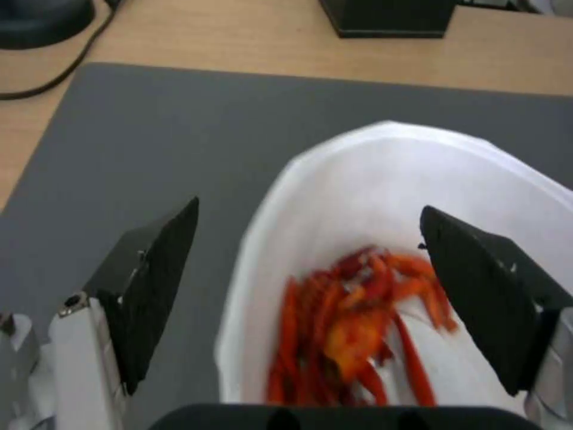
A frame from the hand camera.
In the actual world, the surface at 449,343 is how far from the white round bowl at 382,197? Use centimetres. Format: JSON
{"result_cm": 9.9}
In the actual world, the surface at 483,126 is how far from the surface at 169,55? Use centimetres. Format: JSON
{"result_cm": 42.1}
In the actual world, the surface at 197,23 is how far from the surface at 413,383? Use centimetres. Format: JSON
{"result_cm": 45.8}
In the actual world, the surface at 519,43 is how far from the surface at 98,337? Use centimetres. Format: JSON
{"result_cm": 72.0}
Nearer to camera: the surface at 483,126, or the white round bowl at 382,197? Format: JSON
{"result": "white round bowl at 382,197"}
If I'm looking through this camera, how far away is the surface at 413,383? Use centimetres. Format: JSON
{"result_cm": 19.2}
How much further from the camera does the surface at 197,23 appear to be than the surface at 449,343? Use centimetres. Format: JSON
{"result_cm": 23.0}
